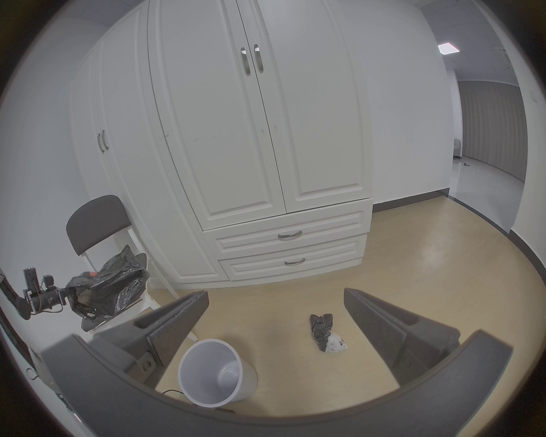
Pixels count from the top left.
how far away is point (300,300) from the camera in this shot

714 mm

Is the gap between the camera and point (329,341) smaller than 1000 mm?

Yes

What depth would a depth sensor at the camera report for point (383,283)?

650 mm

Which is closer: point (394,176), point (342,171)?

Point (342,171)

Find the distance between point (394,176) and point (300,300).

1308 mm

